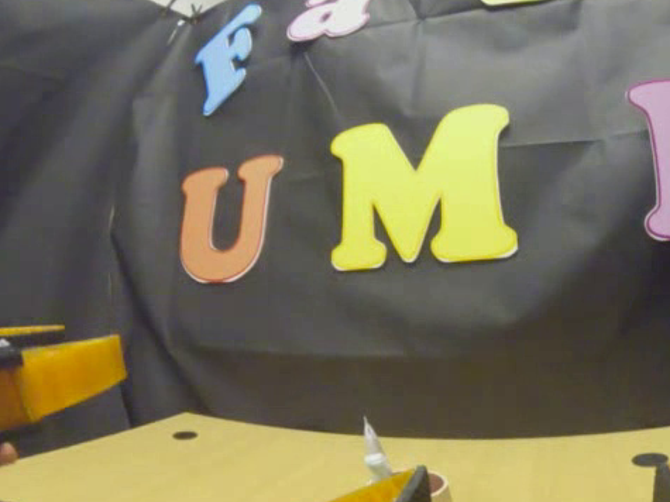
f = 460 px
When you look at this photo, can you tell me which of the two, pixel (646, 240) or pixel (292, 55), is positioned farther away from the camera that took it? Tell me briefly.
Seen from the camera, of pixel (646, 240) and pixel (292, 55) the further one is pixel (292, 55).
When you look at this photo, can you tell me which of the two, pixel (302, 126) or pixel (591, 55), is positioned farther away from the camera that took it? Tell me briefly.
Seen from the camera, of pixel (302, 126) and pixel (591, 55) the further one is pixel (302, 126).
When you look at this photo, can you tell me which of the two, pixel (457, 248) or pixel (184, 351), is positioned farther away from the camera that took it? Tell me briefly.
Seen from the camera, of pixel (457, 248) and pixel (184, 351) the further one is pixel (184, 351).
